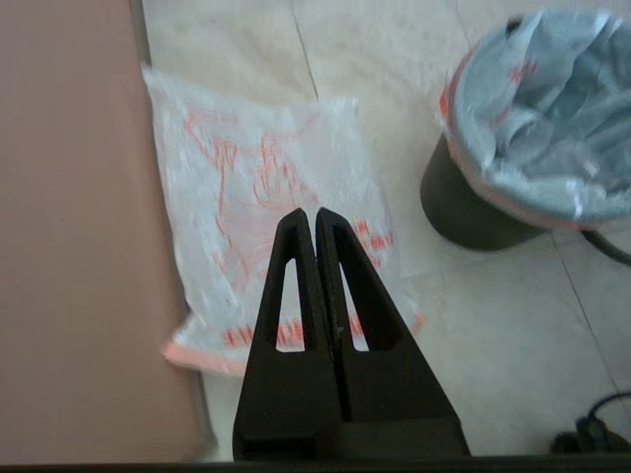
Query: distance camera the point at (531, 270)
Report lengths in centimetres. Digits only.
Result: 73.9
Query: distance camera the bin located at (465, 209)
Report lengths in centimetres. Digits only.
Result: 63.5
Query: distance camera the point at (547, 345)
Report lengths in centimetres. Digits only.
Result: 70.8
